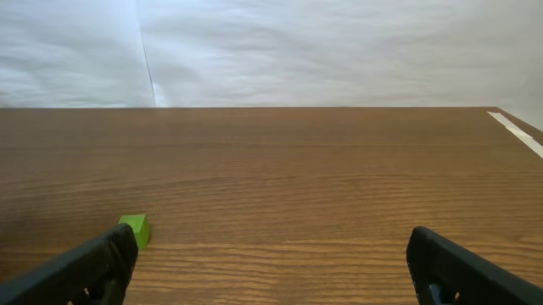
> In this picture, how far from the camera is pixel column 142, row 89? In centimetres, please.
Its depth is about 60.1 cm.
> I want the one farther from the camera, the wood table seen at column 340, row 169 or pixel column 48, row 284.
I'd go with the wood table seen at column 340, row 169.
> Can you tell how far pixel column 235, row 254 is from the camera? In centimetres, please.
Depth: 29.6 cm.
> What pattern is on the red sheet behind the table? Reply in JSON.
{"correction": "The sheet behind the table is white, not red", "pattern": "none, it is plain"}
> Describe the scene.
A brown wood-grain tabletop fills most of the view, with a plain white backdrop behind it. A small green block sits at the left, partly hidden by one of the two black gripper fingers in the lower corners. A pale strip runs along the table at the upper right.
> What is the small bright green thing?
A green block
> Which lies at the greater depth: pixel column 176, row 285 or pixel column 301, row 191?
The farther one is pixel column 301, row 191.
